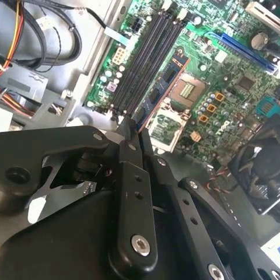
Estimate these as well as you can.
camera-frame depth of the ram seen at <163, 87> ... 14.0 centimetres.
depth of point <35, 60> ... 28.2 centimetres.
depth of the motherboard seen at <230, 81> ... 32.5 centimetres.
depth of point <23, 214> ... 6.7 centimetres.
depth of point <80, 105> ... 33.5 centimetres.
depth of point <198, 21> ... 28.1 centimetres.
